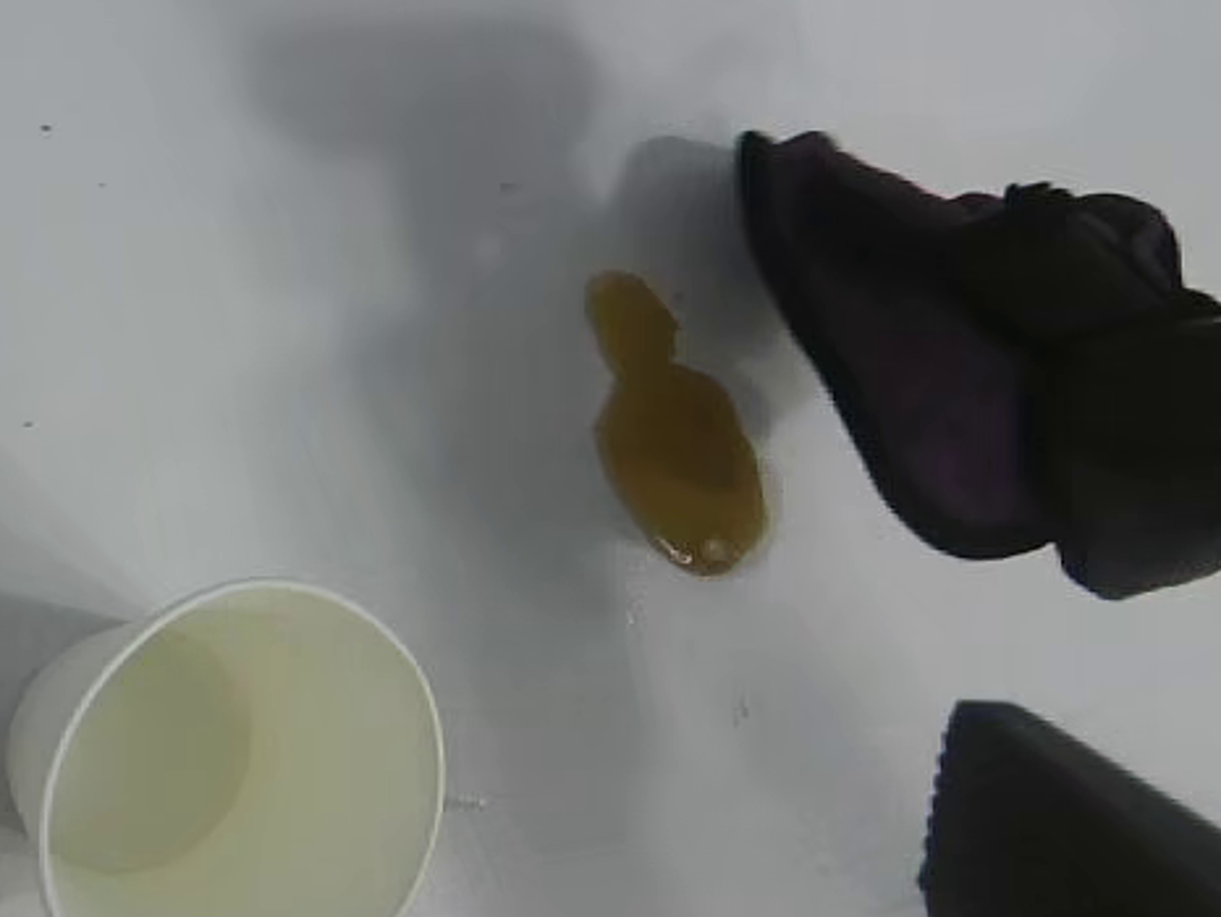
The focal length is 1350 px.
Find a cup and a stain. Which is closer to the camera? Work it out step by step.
Cup: pixel (229, 831), depth: about 29.8 cm
Stain: pixel (677, 451), depth: about 37.0 cm
Compare the depths: 29.8 < 37.0
Closer: cup
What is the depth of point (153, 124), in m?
0.30
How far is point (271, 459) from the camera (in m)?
0.31
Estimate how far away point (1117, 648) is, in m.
0.46
